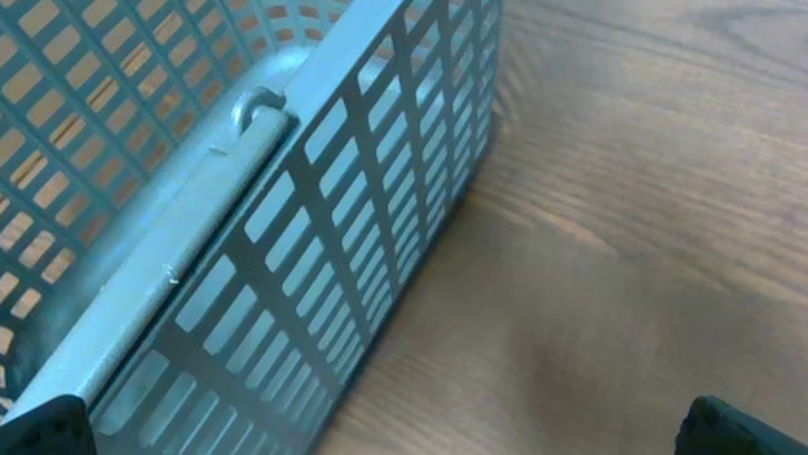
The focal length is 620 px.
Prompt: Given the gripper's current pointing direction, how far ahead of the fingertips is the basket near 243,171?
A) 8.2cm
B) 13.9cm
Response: A) 8.2cm

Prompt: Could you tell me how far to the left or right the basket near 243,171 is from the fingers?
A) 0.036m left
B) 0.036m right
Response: A) 0.036m left

